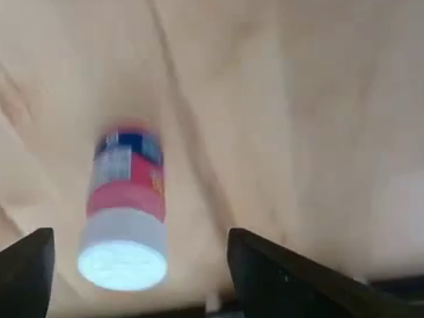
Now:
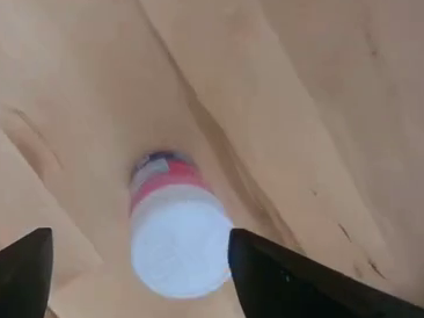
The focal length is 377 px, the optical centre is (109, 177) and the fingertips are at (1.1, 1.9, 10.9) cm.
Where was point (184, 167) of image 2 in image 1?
[146, 170]
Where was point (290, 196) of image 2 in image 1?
[237, 180]
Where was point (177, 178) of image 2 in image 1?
[134, 193]
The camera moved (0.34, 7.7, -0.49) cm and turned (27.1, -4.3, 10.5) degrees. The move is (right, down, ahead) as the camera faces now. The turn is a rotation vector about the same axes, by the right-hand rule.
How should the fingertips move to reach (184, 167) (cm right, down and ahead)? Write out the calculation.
In image 1: (146, 170)
Lens distortion: small
Corrected for the turn = (146, 170) rotated by (-27.1, 4.3, -10.5) degrees = (197, 350)
Parallax in y = 350 - 167 = 183 px
Pixels from centre = 350 - 177 = 173 px
Depth = (focal length * move down - pixels from centre * move ahead) / parallax = (377 * 7.7 - 173 * (-0.49)) / 183 = (2902.9 - (-84.77)) / 183 = 2987.67 / 183 = 16.3 cm
Right of the camera = (x - centre x) * depth / focal length = (184 - 109) * 16.3 / 377 = 3.2 cm
Down from the camera = (y - centre y) * depth / focal length = (167 - 177) * 16.3 / 377 = -0.4 cm
Offset = (right, down, depth) - fingertips = (3.2, -0.4, 16.3) - (1.1, 1.9, 10.9) = (2.1, -2.3, 5.4) cm
Between the fingers? no
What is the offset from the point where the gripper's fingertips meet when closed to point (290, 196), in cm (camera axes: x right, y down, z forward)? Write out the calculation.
In image 1: (237, 180)
Lens distortion: small
Corrected for the turn = (237, 180) rotated by (-27.1, 4.3, -10.5) degrees = (302, 344)
Parallax in y = 344 - 196 = 148 px
Pixels from centre = 344 - 177 = 167 px
Depth = (focal length * move down - pixels from centre * move ahead) / parallax = (377 * 7.7 - 167 * (-0.49)) / 148 = (2902.9 - (-81.83)) / 148 = 2984.73 / 148 = 20.2 cm
Right of the camera = (x - centre x) * depth / focal length = (290 - 109) * 20.2 / 377 = 9.7 cm
Down from the camera = (y - centre y) * depth / focal length = (196 - 177) * 20.2 / 377 = 1.0 cm
Offset = (right, down, depth) - fingertips = (9.7, 1.0, 20.2) - (1.1, 1.9, 10.9) = (8.6, -0.9, 9.3) cm
Between the fingers? no
